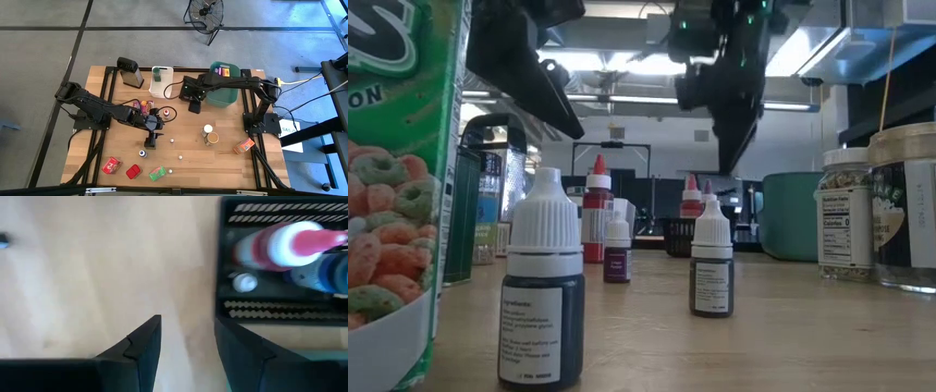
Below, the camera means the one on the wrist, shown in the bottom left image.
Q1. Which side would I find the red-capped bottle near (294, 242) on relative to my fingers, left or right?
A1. Right.

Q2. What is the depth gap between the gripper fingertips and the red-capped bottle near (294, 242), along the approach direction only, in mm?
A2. Approx. 17mm.

